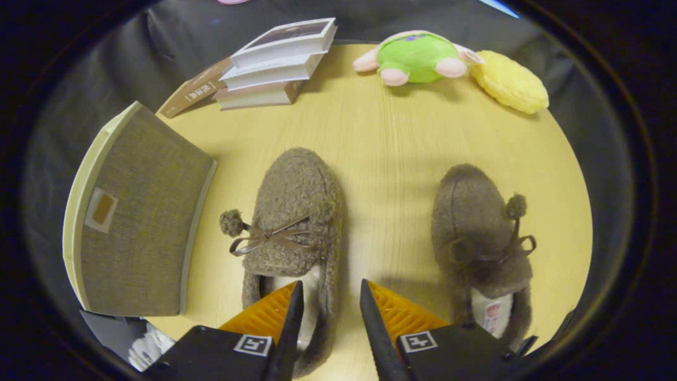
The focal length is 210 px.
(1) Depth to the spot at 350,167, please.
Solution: 25.0 cm, roughly.
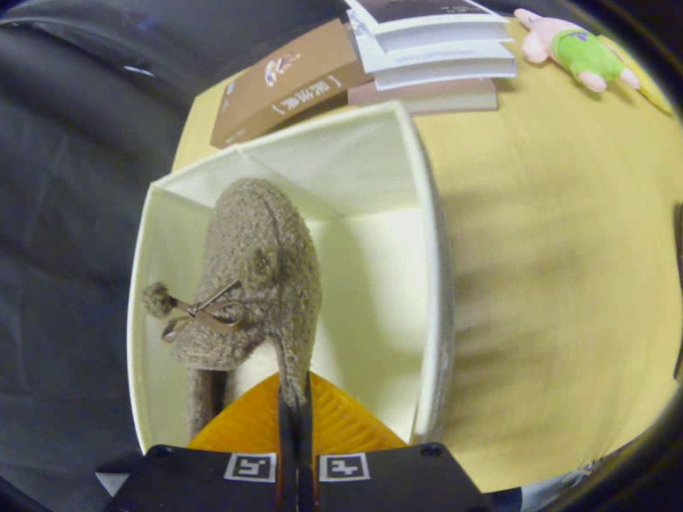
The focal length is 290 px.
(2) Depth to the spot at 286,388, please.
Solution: 10.8 cm, roughly.
